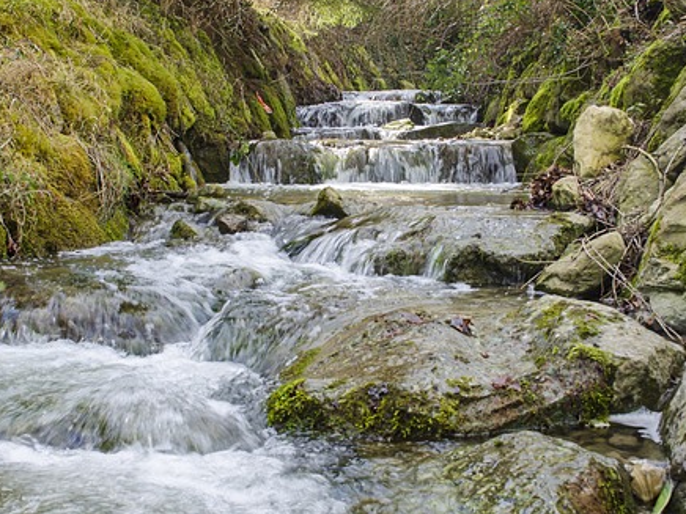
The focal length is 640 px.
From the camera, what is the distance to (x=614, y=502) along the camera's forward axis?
7.65ft

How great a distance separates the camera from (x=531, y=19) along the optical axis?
12.3m

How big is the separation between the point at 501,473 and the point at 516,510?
213 mm

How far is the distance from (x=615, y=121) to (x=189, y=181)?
564cm

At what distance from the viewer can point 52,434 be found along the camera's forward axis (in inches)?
123

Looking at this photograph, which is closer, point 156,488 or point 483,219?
point 156,488

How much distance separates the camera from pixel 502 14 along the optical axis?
1242 centimetres

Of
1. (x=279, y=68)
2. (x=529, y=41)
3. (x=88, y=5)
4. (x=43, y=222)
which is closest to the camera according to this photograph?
(x=43, y=222)

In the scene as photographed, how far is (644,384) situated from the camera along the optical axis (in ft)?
10.5

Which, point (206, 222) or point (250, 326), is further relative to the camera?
point (206, 222)

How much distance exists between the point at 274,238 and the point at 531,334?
13.3ft

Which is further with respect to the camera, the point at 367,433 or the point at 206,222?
the point at 206,222

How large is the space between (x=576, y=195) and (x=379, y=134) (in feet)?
23.3

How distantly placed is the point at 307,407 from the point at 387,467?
58 centimetres

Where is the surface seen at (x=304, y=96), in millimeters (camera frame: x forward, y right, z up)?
(17649, -1067, 4432)

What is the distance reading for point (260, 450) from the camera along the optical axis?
3.02m

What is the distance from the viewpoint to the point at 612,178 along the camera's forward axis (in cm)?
652

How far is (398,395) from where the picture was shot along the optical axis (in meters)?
3.10

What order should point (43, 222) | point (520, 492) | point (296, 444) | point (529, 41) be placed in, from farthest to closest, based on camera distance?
point (529, 41) > point (43, 222) > point (296, 444) > point (520, 492)

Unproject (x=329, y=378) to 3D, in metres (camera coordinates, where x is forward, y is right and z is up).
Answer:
(3.38, -0.07, -0.65)

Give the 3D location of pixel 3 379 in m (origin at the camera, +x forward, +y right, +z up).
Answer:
(3.75, -2.01, -0.73)

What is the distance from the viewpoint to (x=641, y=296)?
4.25 meters

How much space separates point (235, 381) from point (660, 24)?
8.12 m
